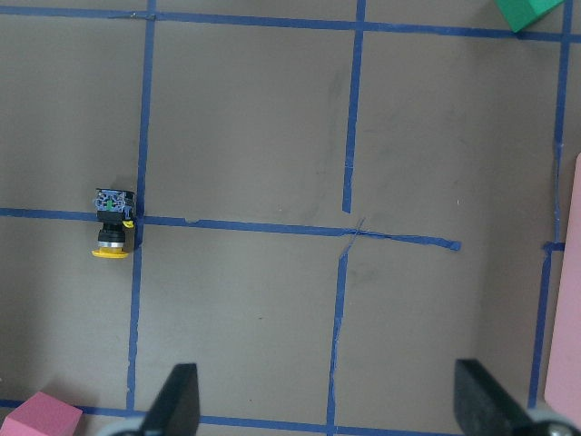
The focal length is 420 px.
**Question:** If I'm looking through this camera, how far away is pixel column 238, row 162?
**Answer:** 49.6 centimeters

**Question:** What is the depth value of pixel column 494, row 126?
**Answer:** 48.6 centimeters

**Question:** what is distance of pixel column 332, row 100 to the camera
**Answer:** 49.1 centimeters

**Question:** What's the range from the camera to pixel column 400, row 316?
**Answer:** 49.4 centimeters

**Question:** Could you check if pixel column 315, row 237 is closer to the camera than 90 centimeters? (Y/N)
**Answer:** Y

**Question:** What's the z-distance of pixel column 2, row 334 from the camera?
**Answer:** 51.1 centimeters

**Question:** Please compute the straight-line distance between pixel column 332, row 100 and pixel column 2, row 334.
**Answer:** 48.8 centimeters

